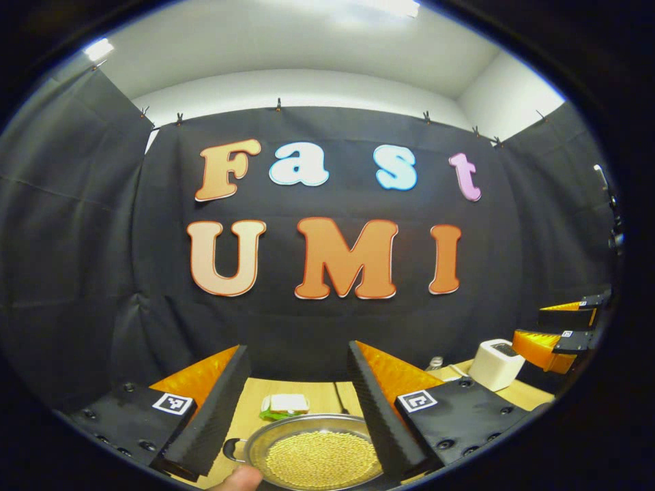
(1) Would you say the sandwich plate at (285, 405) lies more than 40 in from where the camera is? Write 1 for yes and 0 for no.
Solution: 0
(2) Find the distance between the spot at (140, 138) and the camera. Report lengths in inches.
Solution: 24.6 in.
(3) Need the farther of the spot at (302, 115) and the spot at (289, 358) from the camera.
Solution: The spot at (302, 115).
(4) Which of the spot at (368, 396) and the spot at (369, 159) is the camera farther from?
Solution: The spot at (369, 159).
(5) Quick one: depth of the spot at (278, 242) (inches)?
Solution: 27.7 in.
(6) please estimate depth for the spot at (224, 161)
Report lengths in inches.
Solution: 29.3 in.
